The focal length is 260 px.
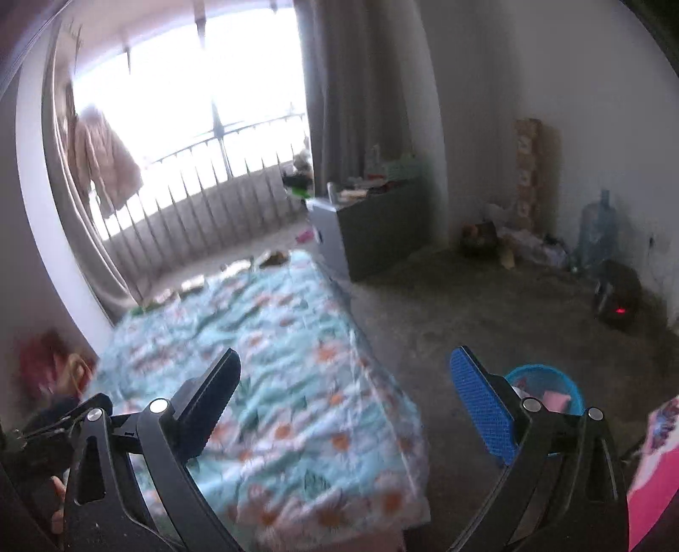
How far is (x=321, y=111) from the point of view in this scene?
1.206 meters

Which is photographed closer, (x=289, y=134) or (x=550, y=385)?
(x=550, y=385)

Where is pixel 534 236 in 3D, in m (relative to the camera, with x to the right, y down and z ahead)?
(1.073, -0.243, 1.197)

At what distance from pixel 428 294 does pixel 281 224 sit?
5.761 ft

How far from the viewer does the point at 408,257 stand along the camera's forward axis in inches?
59.13

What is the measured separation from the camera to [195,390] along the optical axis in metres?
0.075

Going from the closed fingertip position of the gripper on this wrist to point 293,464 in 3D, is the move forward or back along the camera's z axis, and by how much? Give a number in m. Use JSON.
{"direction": "forward", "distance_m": 0.075}

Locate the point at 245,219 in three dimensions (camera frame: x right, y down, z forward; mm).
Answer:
(-964, -562, 2291)

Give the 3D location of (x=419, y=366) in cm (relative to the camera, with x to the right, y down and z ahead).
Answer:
(25.2, 30.6, 85.6)

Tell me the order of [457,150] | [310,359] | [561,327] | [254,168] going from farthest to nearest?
1. [254,168]
2. [457,150]
3. [561,327]
4. [310,359]

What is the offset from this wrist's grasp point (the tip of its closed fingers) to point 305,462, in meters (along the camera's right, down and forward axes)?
(-0.041, 0.142, 0.077)

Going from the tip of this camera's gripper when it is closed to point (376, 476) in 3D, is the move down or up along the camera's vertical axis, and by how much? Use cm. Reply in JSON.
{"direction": "down", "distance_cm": 14.5}

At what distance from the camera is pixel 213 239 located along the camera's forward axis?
7.263 ft

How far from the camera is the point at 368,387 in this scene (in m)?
0.284

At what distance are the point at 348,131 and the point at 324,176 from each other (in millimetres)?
312

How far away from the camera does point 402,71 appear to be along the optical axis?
115.9cm

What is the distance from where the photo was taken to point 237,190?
2153 mm

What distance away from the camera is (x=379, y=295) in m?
1.250

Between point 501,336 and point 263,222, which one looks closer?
point 501,336

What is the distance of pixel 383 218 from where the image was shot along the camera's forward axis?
4.388ft

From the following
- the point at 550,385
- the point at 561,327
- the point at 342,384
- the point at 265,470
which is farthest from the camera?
the point at 561,327

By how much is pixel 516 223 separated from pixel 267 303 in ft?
5.076

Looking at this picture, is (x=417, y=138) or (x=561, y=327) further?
(x=417, y=138)

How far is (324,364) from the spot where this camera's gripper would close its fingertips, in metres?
0.204

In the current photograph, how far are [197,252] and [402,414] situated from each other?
2.461 m

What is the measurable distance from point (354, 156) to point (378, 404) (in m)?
1.474

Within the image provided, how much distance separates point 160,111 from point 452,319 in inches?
106.99
